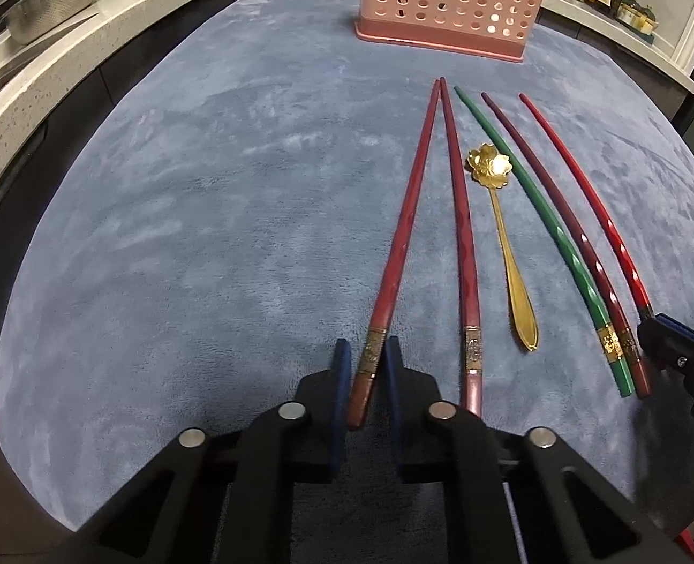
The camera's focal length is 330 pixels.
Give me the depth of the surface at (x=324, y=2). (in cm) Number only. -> 32.1
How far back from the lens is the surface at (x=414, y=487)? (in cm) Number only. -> 10.3
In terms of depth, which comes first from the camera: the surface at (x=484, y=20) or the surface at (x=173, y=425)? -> surface at (x=173, y=425)
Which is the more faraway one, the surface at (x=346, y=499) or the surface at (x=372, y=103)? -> surface at (x=372, y=103)
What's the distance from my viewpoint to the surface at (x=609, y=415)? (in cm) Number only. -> 10.9
